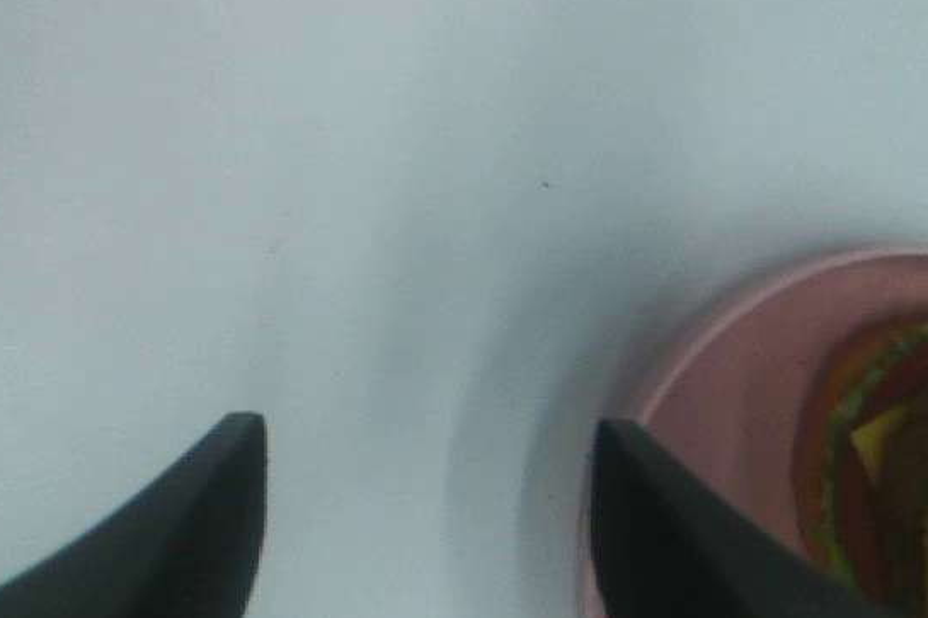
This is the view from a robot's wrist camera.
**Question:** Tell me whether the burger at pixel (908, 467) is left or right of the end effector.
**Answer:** right

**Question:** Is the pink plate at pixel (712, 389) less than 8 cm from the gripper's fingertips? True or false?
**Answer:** False.

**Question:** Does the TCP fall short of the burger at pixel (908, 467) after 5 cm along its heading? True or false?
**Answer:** True.

